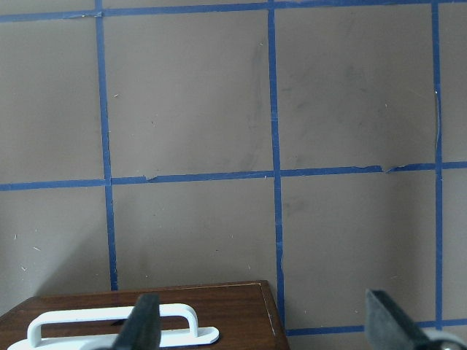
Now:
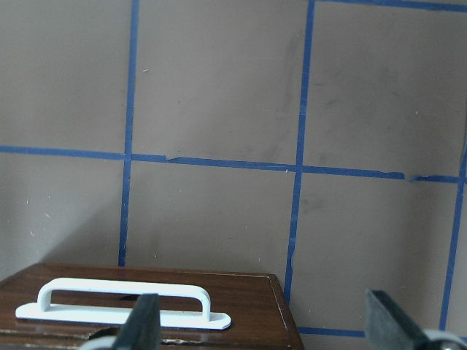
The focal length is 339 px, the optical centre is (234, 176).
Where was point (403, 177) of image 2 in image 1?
[381, 170]
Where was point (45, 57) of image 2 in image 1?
[16, 94]
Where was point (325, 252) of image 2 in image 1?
[313, 252]
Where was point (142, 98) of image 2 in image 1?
[116, 123]
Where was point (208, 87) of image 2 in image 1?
[178, 105]
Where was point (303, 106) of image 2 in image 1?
[273, 112]
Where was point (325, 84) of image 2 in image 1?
[293, 88]
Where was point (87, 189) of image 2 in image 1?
[72, 218]
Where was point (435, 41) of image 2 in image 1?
[395, 33]
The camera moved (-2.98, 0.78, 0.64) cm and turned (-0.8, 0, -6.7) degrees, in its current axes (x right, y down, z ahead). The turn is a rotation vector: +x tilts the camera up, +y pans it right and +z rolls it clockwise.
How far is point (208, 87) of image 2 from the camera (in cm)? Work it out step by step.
Same point in image 1: (178, 105)
Lens distortion: small
With the camera's turn undone = (178, 105) rotated by (0.8, 0, 6.7) degrees = (187, 94)
Shift in x = 187 - 208 = -21 px
Pixels from centre = 187 - 234 = -47 px
Depth = (focal length * move right - pixels from centre * move ahead) / shift = (339 * (-2.98) - (-47) * 0.64) / (-21) = (-1010.22 - (-30.08)) / (-21) = -980.14 / (-21) = 46.7 cm
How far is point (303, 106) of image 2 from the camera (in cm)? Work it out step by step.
Same point in image 1: (273, 112)
Lens distortion: small
With the camera's turn undone = (273, 112) rotated by (0.8, 0, 6.7) degrees = (281, 112)
Shift in x = 281 - 303 = -22 px
Pixels from centre = 281 - 234 = 47 px
Depth = (focal length * move right - pixels from centre * move ahead) / shift = (339 * (-2.98) - 47 * 0.64) / (-22) = (-1010.22 - 30.08) / (-22) = -1040.3 / (-22) = 47.3 cm
